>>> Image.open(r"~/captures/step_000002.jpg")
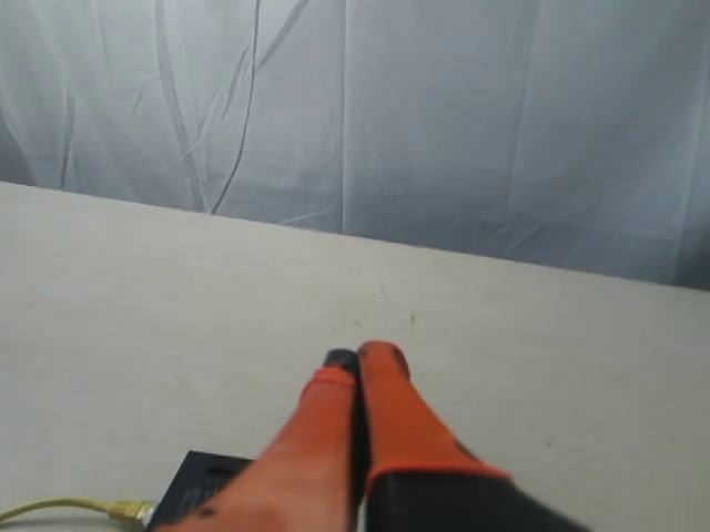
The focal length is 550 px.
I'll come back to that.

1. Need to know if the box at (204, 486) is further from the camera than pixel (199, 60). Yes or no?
no
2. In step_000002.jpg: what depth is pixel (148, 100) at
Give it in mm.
921 mm
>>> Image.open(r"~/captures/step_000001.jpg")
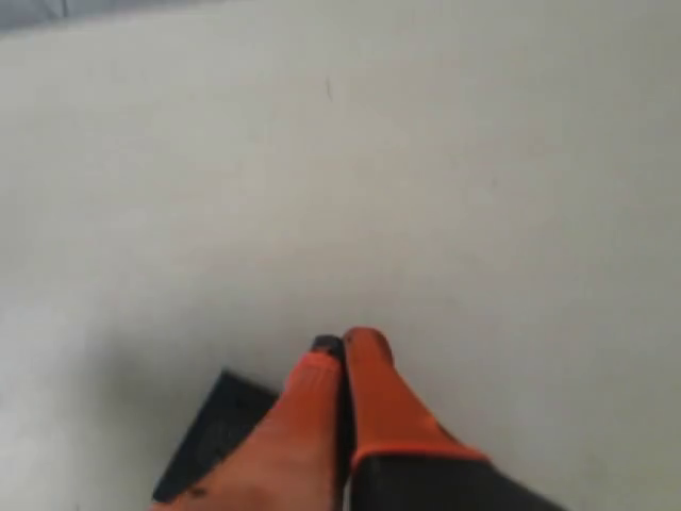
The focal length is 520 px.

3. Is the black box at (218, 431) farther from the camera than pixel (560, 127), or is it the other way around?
pixel (560, 127)
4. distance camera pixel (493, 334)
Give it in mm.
329 mm
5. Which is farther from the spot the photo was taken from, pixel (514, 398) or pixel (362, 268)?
pixel (362, 268)
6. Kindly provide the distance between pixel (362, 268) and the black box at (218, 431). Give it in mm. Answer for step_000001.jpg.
140 mm
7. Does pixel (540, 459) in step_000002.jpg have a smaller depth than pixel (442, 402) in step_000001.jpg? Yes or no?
no
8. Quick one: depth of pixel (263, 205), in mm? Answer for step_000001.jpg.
418 mm
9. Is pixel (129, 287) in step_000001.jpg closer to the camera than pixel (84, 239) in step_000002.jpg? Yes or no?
yes
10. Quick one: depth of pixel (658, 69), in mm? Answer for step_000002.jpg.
664 mm
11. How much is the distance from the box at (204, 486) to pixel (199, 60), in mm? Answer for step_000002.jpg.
696 mm
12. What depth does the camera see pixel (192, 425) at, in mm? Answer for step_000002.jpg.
420 mm
